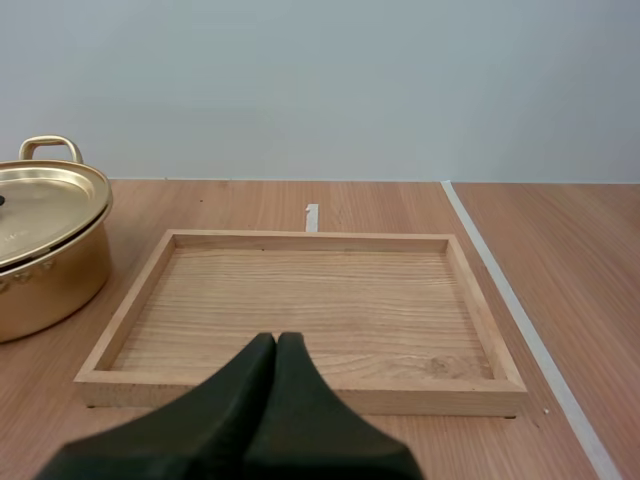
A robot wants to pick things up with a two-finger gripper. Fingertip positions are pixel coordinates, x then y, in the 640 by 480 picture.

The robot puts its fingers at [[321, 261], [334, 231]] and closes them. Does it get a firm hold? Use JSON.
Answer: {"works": true}

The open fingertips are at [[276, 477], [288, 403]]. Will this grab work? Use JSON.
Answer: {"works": false, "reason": "misses"}

